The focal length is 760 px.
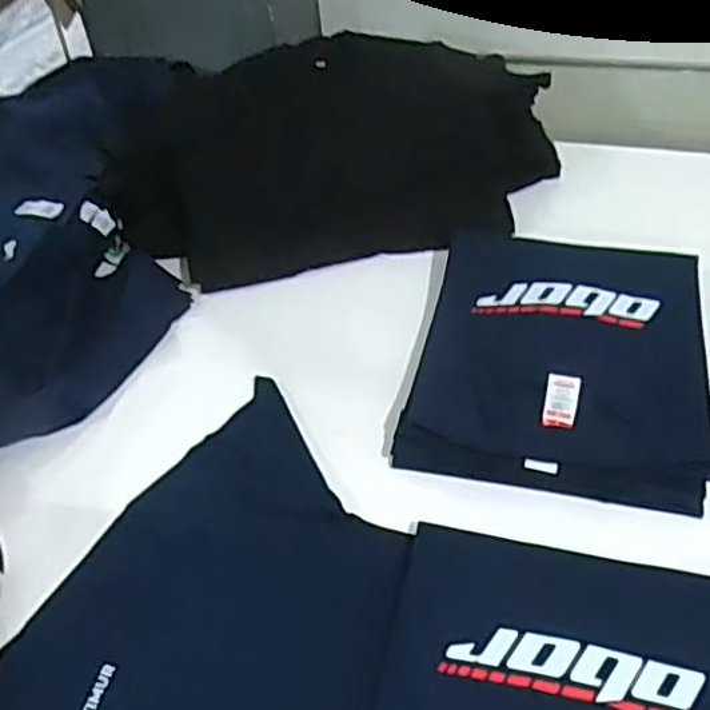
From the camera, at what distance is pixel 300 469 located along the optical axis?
76.9cm

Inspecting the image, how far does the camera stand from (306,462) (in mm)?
777

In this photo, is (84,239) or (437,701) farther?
(84,239)

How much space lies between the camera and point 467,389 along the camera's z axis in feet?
2.582

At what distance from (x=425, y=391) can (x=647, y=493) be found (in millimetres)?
237

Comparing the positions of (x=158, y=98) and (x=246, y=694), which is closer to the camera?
(x=246, y=694)

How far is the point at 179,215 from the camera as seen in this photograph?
1028 millimetres

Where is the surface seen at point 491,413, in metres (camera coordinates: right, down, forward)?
(0.137, 0.058, 0.762)

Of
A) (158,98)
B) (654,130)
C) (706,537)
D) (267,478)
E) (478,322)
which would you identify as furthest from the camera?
(654,130)

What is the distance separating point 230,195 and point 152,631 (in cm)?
58.9

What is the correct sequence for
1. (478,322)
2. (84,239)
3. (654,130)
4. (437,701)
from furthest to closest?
(654,130)
(84,239)
(478,322)
(437,701)

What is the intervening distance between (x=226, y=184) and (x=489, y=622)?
0.670 meters

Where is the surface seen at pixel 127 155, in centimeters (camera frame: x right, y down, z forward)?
(-30.7, -27.0, 102.4)

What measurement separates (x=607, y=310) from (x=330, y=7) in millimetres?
751

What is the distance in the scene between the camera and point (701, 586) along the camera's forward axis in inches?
25.63

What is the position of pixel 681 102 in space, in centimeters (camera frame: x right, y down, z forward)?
(54.1, -41.9, 125.7)

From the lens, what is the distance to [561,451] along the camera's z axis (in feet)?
2.377

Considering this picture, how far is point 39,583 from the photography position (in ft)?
2.345

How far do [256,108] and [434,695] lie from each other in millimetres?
782

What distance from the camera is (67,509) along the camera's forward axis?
774mm

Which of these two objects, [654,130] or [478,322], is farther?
[654,130]

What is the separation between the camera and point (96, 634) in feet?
2.196

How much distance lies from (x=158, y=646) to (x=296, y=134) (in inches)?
27.22
